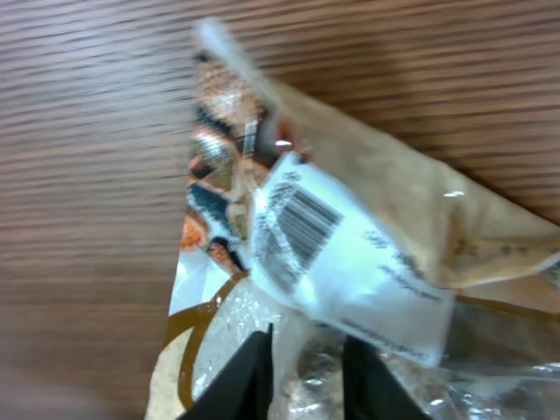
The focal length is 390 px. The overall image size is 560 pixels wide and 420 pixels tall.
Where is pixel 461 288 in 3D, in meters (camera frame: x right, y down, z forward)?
(0.046, 0.020, 0.094)

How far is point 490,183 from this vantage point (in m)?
0.095

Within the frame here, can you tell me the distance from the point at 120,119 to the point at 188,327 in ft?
0.216

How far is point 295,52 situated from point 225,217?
0.149ft

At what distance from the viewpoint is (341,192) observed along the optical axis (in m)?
0.087

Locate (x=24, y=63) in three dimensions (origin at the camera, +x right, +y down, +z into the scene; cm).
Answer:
(-7.2, -4.2, 11.3)

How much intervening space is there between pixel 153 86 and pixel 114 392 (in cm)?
11.9

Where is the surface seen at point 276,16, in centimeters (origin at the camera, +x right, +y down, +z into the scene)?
(-0.1, -4.7, 9.3)

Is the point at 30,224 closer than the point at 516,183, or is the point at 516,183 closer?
the point at 516,183

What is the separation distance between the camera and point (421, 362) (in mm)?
99

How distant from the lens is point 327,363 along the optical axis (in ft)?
0.333

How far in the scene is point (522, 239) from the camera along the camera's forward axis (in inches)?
3.71

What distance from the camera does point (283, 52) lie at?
0.096m

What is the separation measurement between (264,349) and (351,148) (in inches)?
1.98

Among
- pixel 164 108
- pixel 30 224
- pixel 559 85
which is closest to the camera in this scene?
pixel 559 85

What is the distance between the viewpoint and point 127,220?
124 millimetres

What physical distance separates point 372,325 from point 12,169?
0.120 m

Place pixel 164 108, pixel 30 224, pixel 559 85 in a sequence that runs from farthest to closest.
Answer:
1. pixel 30 224
2. pixel 164 108
3. pixel 559 85

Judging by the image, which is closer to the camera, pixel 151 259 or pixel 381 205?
pixel 381 205

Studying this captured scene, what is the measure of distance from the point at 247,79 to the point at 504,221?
2.91 inches

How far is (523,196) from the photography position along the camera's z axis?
0.307 feet

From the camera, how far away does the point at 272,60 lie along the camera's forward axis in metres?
0.097
